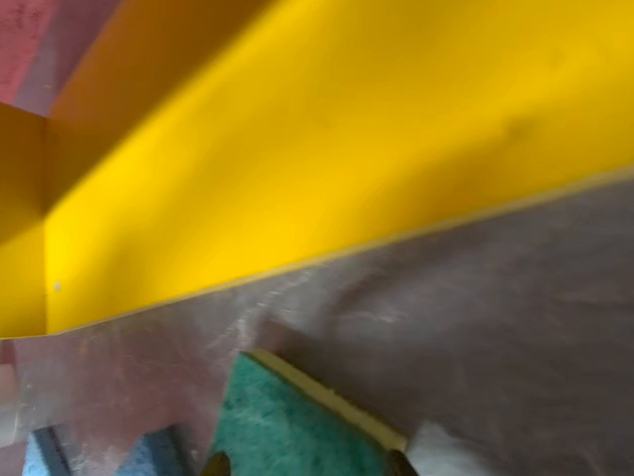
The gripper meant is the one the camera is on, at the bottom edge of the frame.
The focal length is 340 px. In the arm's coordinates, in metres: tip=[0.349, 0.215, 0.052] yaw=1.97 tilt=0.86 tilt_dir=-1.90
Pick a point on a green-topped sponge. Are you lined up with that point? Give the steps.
Green-topped sponge: at (284, 455)
Where the gripper would land if it went straight down: (334, 449)
Error right in the picture ≈ -0.020 m
Error up in the picture ≈ -0.006 m
Picture right, in the arm's axes = (cos(yaw), sin(yaw)) = (cos(1.97), sin(1.97)) = (-0.389, 0.921)
Picture up, in the arm's axes = (-sin(yaw), cos(yaw)) = (-0.921, -0.389)
Move = error right * picture right + error up * picture up = -0.020 * (-0.389, 0.921) + (-0.006) * (-0.921, -0.389) = (0.013, -0.016) m
Target = tip + move = (0.349, 0.215) + (0.013, -0.016) = (0.362, 0.199) m
Length of the move = sqrt(0.013^2 + (-0.016)^2) = 0.021 m
Lined up (within 0.02 m)? 0.021 >= 0.02, so no
